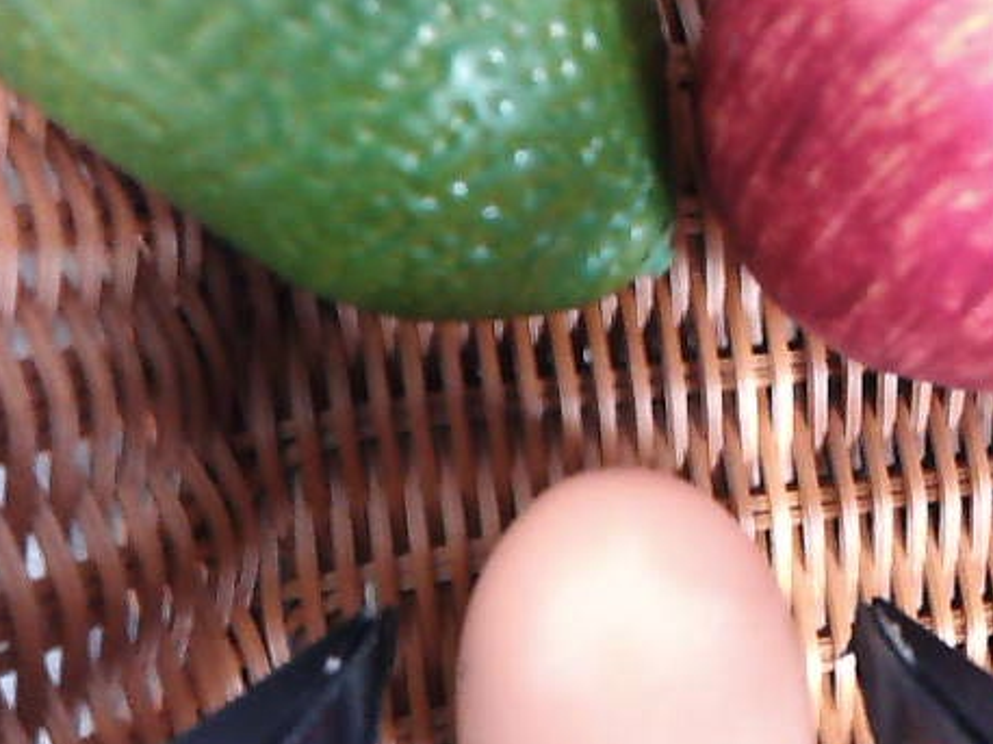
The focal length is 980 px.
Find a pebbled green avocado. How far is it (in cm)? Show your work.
Location: (328, 83)
Edge pixels: (29, 97), (662, 97)
Apparent span = 662 − 29 = 633 px
Physical span ≈ 5.9 cm
Distance = focal length × physical span / apparent span = 980 × 5.9 / 633 = 9.1 cm
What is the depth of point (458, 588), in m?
0.14
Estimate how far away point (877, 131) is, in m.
0.08
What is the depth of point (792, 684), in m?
0.11
